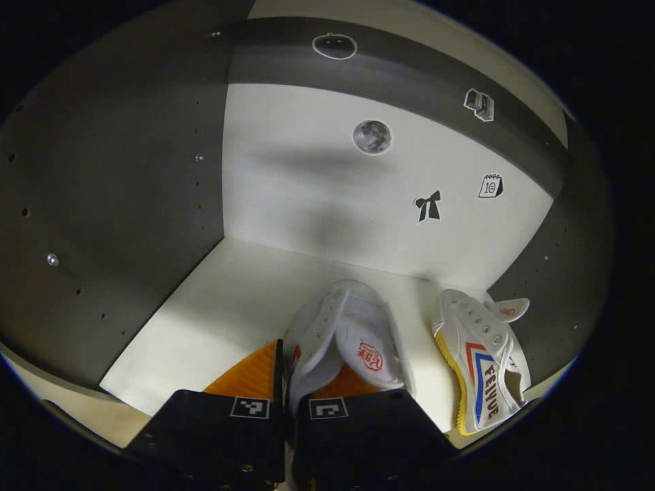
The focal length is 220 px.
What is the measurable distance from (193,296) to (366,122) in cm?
25.8

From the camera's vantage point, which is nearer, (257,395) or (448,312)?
(257,395)

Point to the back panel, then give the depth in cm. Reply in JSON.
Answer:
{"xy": [306, 178], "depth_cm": 22.5}

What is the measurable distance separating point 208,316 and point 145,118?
190 millimetres

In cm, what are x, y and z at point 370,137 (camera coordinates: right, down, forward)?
(4.6, -12.0, 18.8)

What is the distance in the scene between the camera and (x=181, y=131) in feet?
0.391

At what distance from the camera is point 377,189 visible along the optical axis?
0.755ft

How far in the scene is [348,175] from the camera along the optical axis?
0.221m

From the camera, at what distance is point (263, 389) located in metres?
0.074

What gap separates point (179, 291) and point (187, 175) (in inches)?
5.20

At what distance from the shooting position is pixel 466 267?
0.310 metres

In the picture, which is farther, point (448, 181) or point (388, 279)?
point (388, 279)

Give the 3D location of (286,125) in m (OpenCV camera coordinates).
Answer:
(-0.036, -0.135, 0.181)

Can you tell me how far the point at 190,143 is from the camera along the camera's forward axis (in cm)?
13.8

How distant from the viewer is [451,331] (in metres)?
0.180

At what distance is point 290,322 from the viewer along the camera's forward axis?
0.612 feet

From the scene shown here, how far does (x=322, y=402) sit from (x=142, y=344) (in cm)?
15.8

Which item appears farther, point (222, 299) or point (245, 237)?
point (245, 237)
